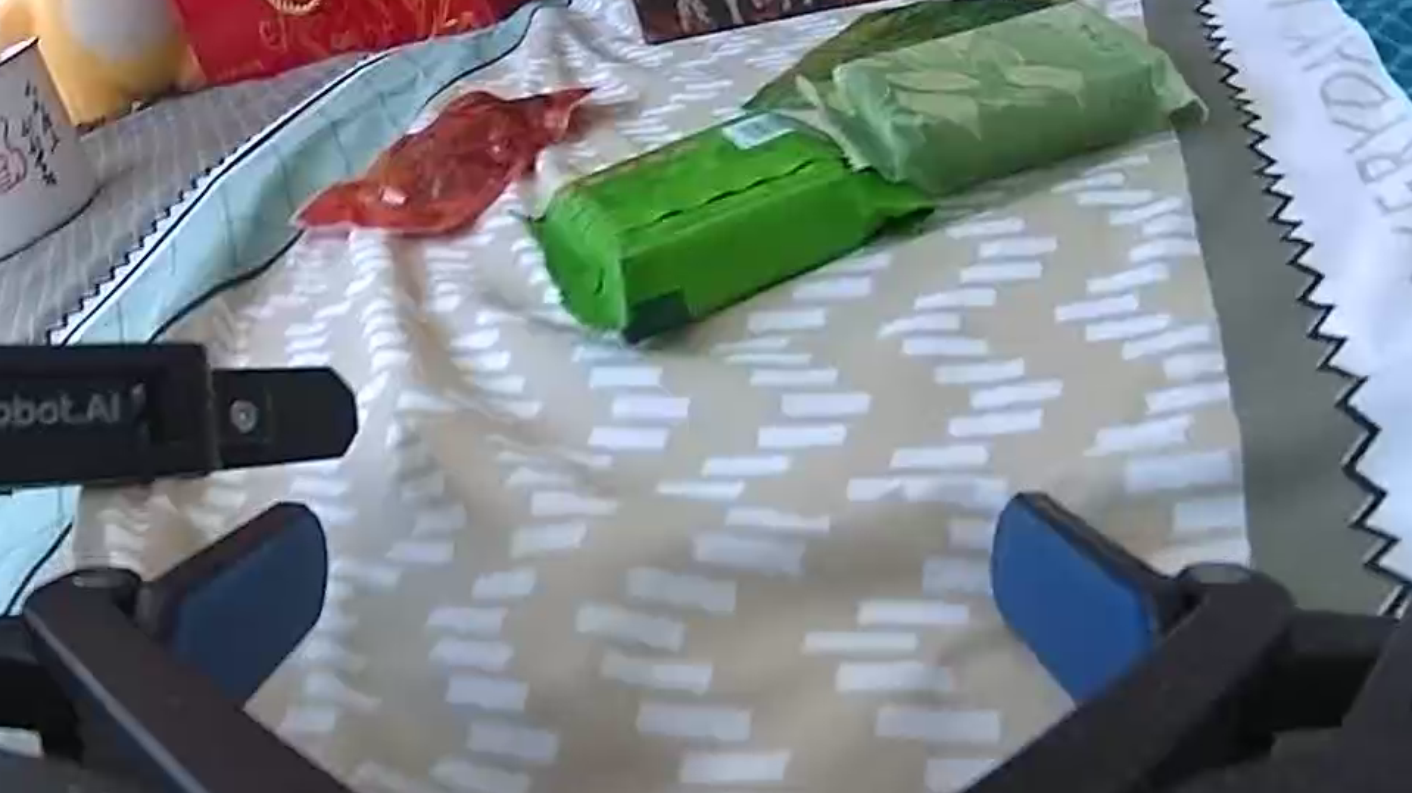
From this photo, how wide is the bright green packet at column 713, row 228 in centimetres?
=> 6.7 cm.
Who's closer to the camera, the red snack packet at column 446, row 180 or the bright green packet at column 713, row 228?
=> The bright green packet.
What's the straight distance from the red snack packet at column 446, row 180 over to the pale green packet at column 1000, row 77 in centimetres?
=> 16.4 cm.
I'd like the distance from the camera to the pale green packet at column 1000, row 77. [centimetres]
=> 23.0 cm.
